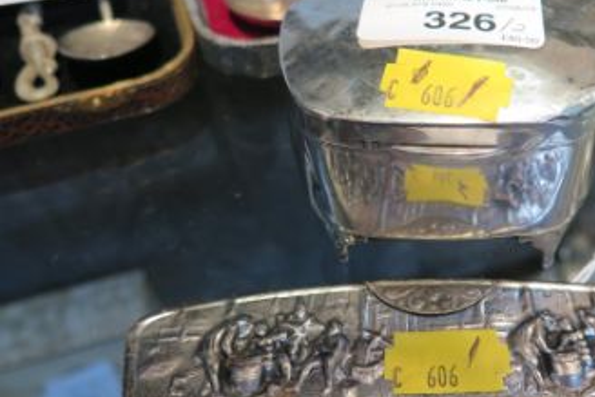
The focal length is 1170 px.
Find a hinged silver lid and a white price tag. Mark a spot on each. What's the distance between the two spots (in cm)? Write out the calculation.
Hinged silver lid: pixel (534, 71), depth ≈ 26.9 cm
White price tag: pixel (452, 17), depth ≈ 27.7 cm
Gap across the image ≈ 2.3 cm
Depth gap = 27.7 - 26.9 = 0.8 cm
Distance = √(gap across the image² + depth gap²) = √(2.3² + 0.8²) = 2.4 cm
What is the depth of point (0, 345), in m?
0.297
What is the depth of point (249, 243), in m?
0.320
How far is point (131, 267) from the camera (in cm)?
31.4
